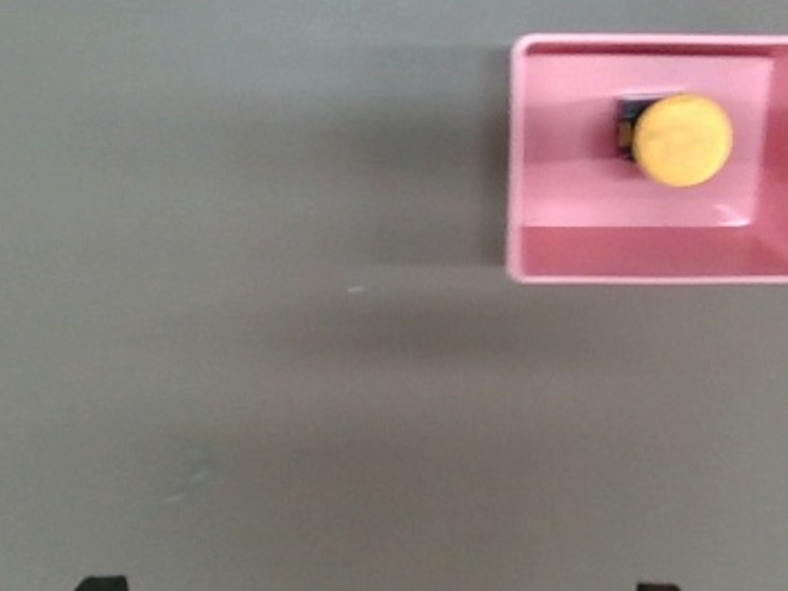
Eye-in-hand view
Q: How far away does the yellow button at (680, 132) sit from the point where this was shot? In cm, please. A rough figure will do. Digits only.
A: 36
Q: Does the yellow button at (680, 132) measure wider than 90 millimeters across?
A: No.
